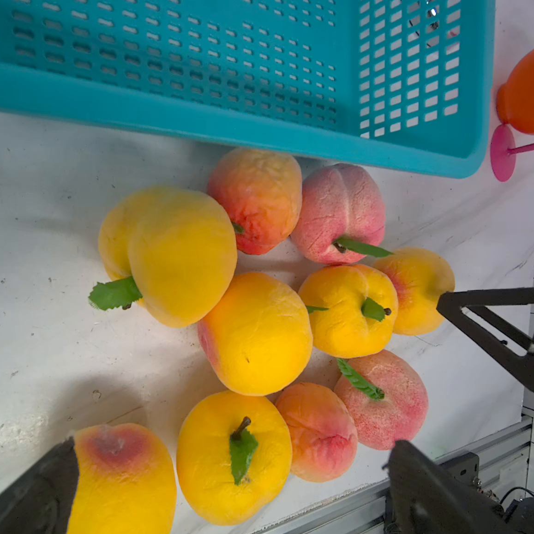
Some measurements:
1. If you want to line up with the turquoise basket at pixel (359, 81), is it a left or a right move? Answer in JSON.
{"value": "right"}
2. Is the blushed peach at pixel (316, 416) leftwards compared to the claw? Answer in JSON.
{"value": false}
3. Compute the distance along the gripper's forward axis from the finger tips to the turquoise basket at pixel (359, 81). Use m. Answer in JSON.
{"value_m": 0.272}
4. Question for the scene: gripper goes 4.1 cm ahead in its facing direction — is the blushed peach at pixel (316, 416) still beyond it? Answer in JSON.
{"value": true}
